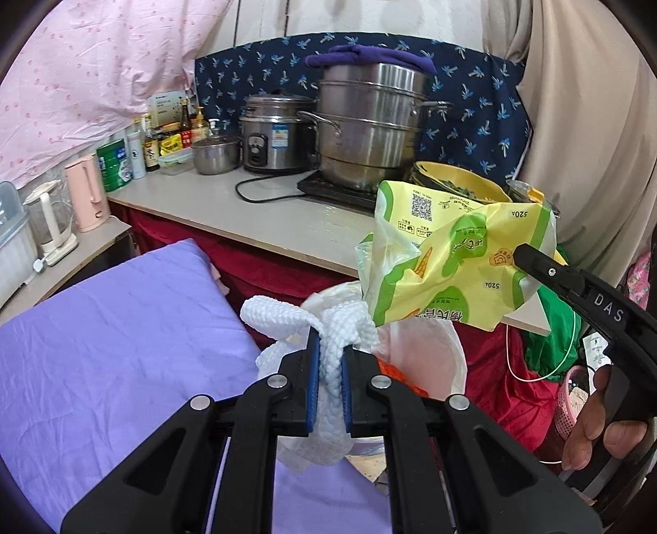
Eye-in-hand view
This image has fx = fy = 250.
The distance between the lens and the crumpled white paper towel at pixel column 329, row 329 is 11.3cm.
The distance between the lens and pixel column 272, row 72 is 76.3cm.
The distance between the lens and pixel column 158, row 236 is 62.6cm.
The distance between the lens and pixel column 368, row 191 is 58.0cm.
